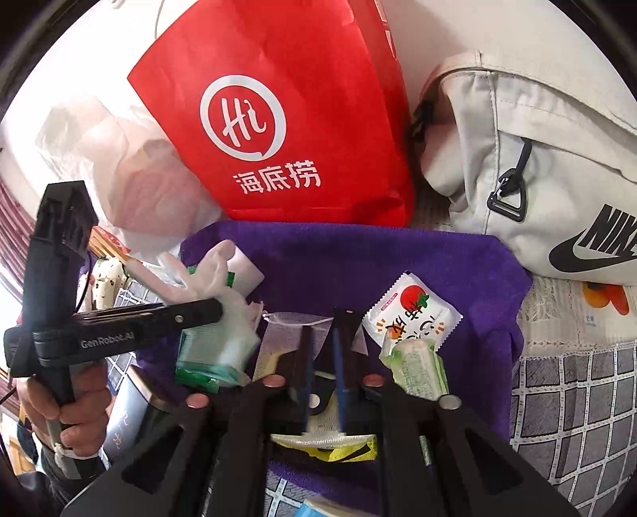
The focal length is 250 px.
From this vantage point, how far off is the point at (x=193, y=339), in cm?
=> approximately 17.1 cm
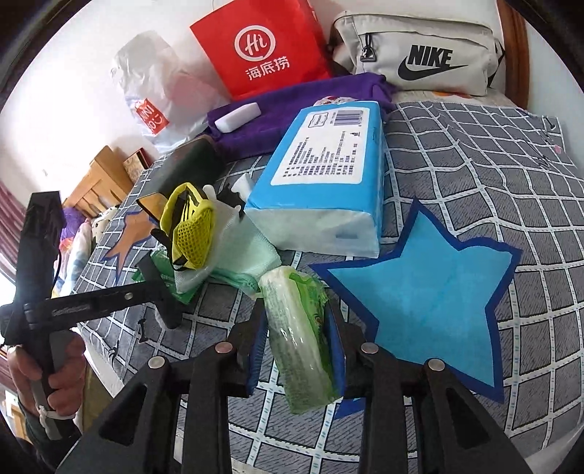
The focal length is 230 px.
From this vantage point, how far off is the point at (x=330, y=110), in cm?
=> approximately 19.3 cm
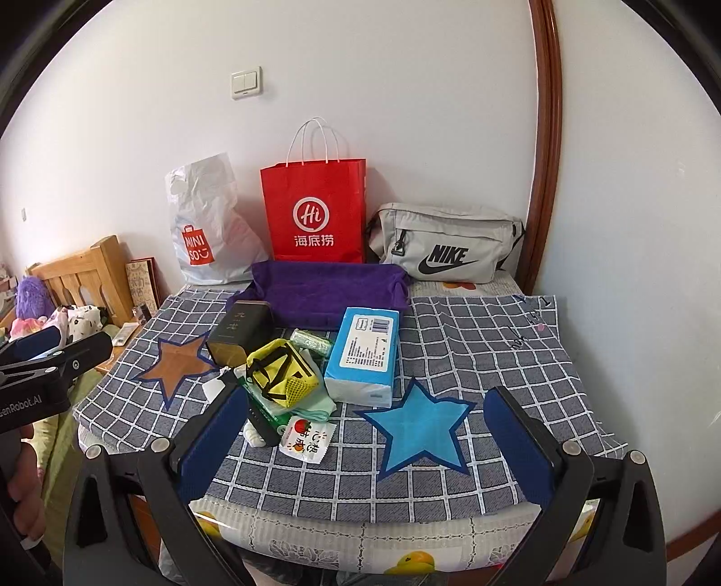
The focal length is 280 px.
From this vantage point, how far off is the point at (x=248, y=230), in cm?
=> approximately 62.6 cm
